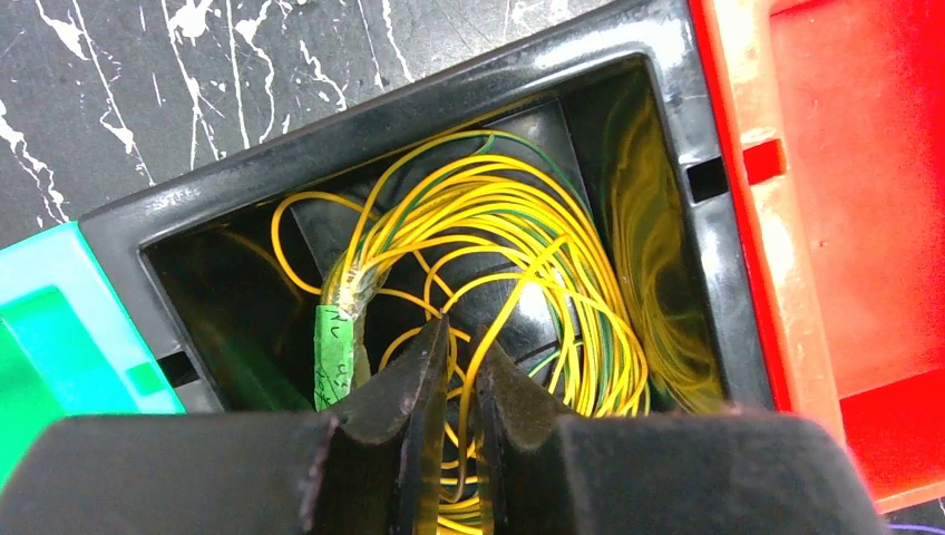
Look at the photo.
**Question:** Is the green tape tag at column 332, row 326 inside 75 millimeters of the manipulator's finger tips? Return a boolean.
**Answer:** True

